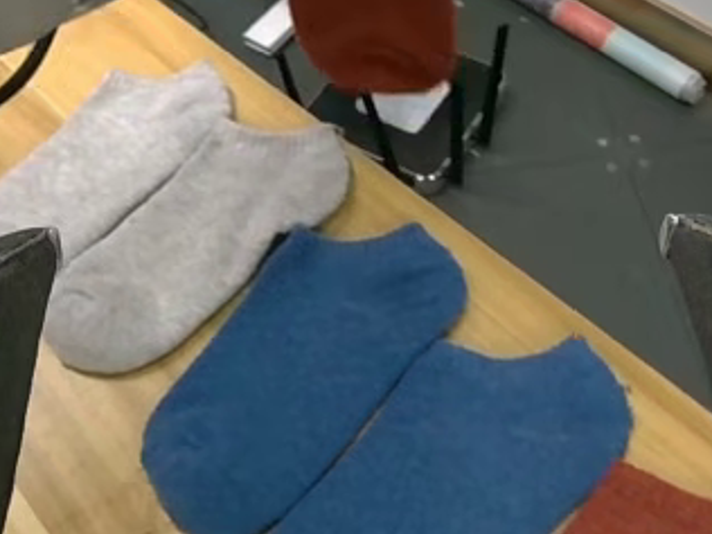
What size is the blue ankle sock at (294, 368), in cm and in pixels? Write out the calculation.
Real size: about 16.6 cm
Edges: (169, 512), (418, 227)
Apparent size = sqrt((418 - 169)^2 + (512 - 227)^2) = 378 px
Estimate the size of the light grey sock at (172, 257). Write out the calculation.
Real size: about 17.3 cm
Edges: (59, 356), (325, 126)
Apparent size = sqrt((325 - 59)^2 + (356 - 126)^2) = 352 px
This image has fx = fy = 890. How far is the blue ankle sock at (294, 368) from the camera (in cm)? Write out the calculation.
Depth = focal length * real size / apparent size = 890 * 16.6 / 378 = 39.1 cm
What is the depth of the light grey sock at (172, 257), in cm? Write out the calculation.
Depth = focal length * real size / apparent size = 890 * 17.3 / 352 = 43.7 cm
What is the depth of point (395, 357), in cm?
37.9
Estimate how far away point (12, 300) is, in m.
0.090
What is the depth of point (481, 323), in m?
0.393
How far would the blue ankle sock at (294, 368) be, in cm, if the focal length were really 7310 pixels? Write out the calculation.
Depth = focal length * real size / apparent size = 7310 * 16.6 / 378 = 321.0 cm
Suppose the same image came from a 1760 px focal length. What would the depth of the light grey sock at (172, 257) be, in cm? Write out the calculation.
Depth = focal length * real size / apparent size = 1760 * 17.3 / 352 = 86.5 cm
